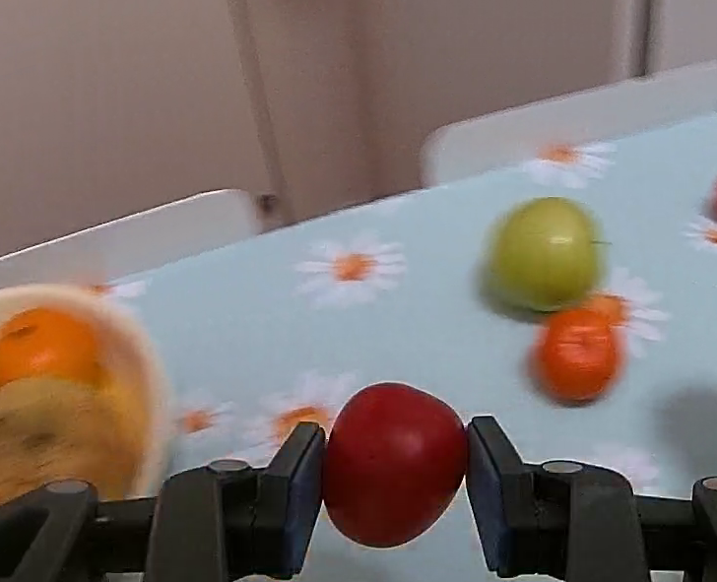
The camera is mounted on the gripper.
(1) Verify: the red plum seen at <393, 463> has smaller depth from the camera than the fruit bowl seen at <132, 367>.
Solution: Yes.
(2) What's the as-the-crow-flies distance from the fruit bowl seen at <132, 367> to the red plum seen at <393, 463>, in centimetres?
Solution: Just about 21.3 cm.
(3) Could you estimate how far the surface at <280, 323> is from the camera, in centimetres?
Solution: Looks like 36.4 cm.
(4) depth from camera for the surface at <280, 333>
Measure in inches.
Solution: 14.1 in or so.
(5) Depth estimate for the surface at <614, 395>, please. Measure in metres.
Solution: 0.305 m from the camera.
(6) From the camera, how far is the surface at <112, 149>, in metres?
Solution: Approximately 1.271 m.
